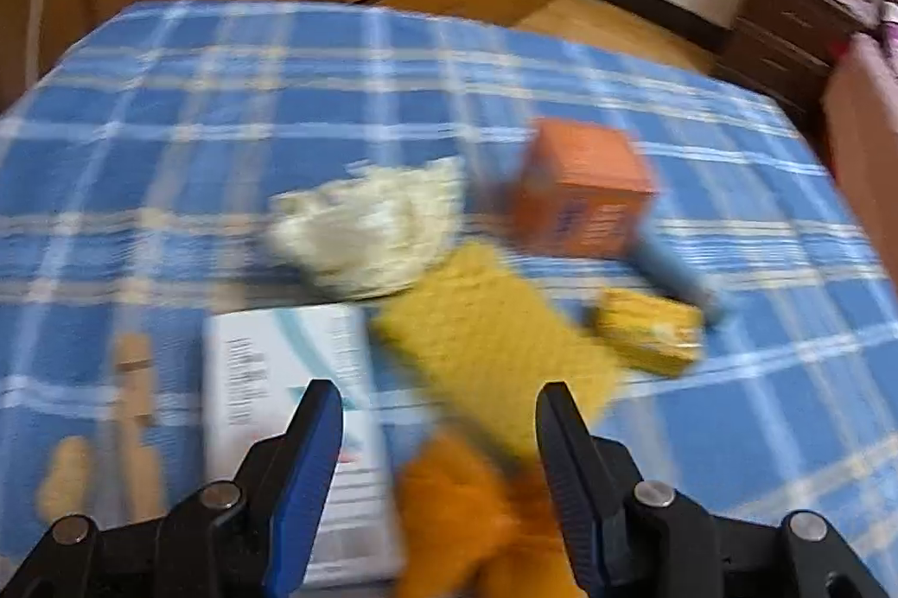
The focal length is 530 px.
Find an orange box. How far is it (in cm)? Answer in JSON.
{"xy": [583, 191], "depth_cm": 20.3}
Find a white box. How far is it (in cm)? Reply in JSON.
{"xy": [262, 355], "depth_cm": 15.5}
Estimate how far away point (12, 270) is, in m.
0.173
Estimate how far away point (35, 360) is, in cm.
15.3
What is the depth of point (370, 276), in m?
0.183
